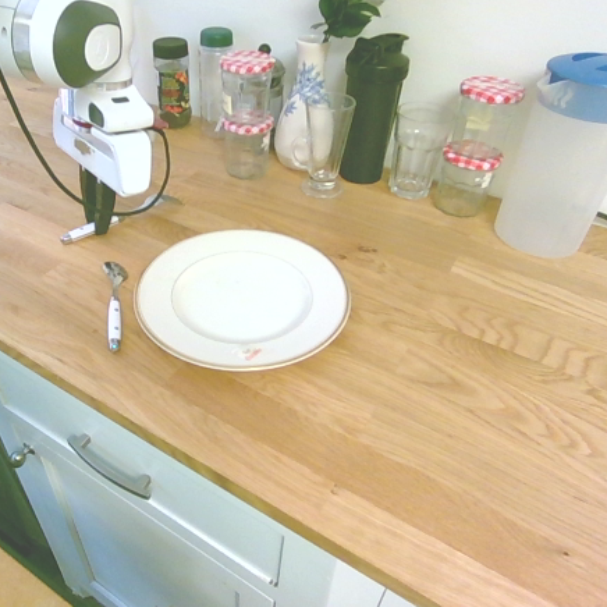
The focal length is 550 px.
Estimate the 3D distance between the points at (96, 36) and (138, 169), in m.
0.16
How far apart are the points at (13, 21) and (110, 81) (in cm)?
13.3
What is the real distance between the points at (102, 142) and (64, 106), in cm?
6.0
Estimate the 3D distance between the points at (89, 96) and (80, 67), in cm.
9.1
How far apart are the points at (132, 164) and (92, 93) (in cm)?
9.3
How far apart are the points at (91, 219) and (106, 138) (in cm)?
17.1
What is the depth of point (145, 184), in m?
0.68
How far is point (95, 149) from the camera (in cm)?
69.0
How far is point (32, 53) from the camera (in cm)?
53.5
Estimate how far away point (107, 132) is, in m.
0.63
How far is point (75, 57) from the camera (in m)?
0.54
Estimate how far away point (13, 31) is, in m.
0.53
